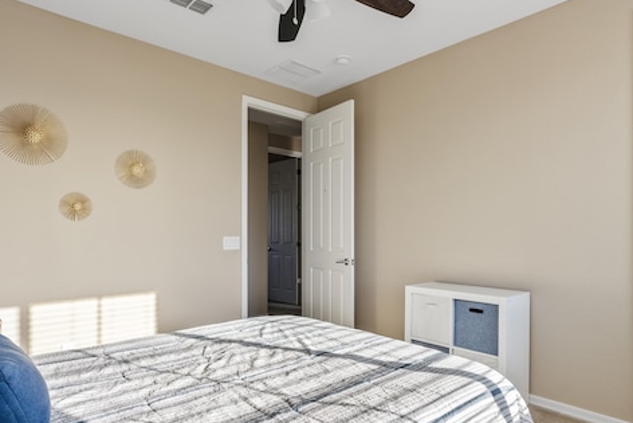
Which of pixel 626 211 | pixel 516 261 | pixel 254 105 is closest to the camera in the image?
pixel 626 211

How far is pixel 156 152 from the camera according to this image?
137 inches

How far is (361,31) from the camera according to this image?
10.6 feet

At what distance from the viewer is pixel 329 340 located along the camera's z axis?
78.5 inches

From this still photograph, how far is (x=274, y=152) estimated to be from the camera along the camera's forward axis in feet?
20.6

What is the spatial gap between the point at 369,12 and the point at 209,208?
2062 mm

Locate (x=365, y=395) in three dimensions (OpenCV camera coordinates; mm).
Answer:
(160, 599, 1298)

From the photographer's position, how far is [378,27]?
3173 mm

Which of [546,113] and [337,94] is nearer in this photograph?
[546,113]

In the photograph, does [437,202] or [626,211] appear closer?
[626,211]

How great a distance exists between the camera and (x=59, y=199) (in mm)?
3003

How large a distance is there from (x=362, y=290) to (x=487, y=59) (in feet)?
7.61

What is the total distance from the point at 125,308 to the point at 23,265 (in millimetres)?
726

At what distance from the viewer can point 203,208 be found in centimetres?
372

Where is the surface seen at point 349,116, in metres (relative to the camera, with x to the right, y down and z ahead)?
(0.32, -0.90, 3.98)

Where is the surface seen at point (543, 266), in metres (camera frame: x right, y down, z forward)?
(1.58, 0.38, 2.78)

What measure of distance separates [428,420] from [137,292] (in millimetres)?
2748

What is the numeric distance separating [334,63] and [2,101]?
250 cm

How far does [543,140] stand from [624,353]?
1.47 m

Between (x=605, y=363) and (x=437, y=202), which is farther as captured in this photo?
(x=437, y=202)

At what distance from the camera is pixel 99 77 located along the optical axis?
324cm

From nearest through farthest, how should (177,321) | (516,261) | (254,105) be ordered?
(516,261)
(177,321)
(254,105)

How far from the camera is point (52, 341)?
113 inches
